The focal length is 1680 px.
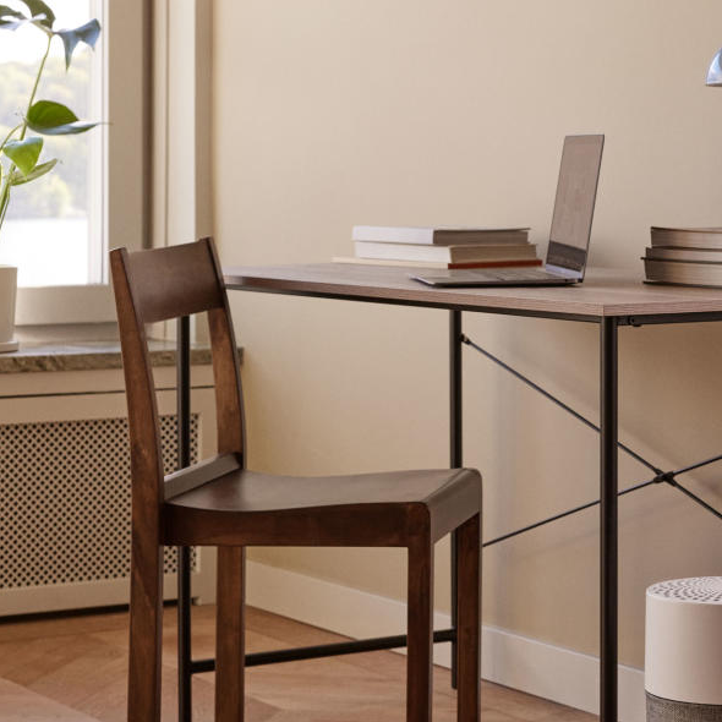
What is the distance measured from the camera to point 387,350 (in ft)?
10.7

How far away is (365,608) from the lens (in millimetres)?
3348

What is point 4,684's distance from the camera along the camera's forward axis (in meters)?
3.04

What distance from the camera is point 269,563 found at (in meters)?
3.63

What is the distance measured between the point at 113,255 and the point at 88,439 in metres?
1.43

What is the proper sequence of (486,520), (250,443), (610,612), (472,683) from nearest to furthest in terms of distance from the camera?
(610,612) → (472,683) → (486,520) → (250,443)

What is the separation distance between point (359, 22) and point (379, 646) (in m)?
1.23

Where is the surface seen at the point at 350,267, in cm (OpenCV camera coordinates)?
(-2, -15, 278)

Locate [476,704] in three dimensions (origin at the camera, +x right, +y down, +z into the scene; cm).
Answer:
(17, 51, 248)

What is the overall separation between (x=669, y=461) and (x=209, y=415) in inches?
50.7

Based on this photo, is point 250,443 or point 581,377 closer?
point 581,377

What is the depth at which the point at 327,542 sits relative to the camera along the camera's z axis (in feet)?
7.13

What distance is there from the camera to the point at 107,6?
12.4 feet

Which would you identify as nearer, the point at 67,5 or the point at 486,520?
the point at 486,520

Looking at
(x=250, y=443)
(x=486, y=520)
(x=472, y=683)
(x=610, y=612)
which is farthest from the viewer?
(x=250, y=443)

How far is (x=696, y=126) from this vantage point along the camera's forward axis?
8.63ft

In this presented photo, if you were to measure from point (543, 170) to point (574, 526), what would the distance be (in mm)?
618

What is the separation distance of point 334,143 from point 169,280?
1.08 meters

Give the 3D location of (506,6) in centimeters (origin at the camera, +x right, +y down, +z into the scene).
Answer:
(26, -62, 298)

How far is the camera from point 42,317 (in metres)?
3.76

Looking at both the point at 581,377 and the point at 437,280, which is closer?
the point at 437,280

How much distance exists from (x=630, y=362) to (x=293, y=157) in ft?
3.32

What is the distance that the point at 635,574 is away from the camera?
9.15ft
